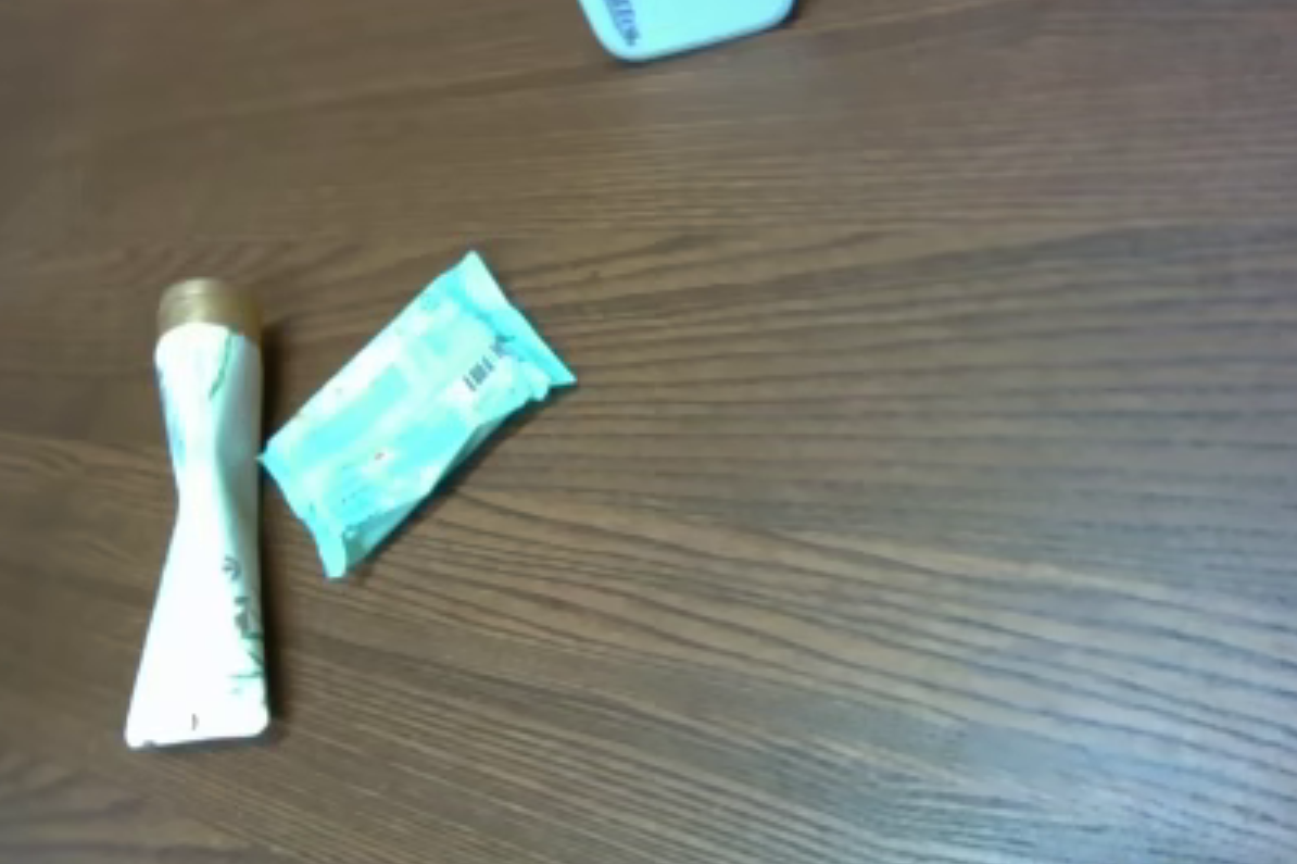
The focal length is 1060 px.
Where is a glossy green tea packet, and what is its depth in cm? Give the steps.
Position in the image: (461, 363)
Endpoints: (295, 507), (520, 318)
Size in the image = √((520 − 295)² + (507 − 318)²) = 294 px
Actual size ≈ 12.4 cm
Depth = focal length × actual size ÷ size in the image = 1060 × 12.4 ÷ 294 = 44.7 cm
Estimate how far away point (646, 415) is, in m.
0.41
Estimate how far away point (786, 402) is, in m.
0.39
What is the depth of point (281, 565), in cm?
47.7
